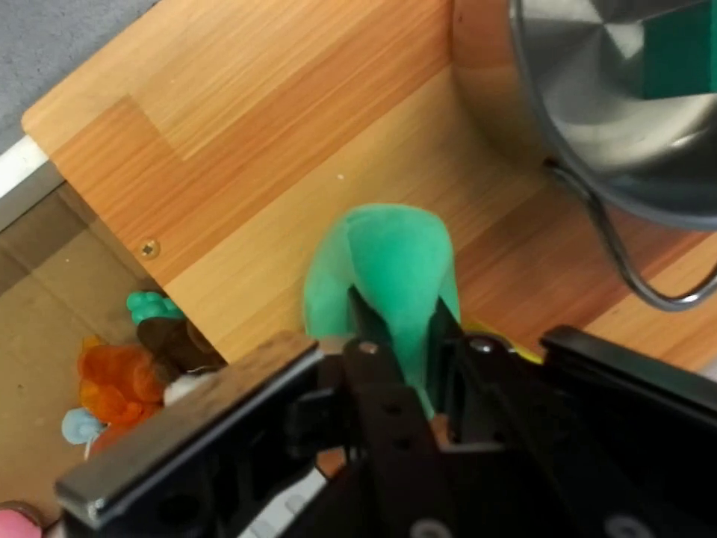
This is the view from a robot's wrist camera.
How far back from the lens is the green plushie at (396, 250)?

About 6.4 inches.

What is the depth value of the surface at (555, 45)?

Its depth is about 7.7 inches.

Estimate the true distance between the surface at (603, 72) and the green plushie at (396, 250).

~4.1 inches

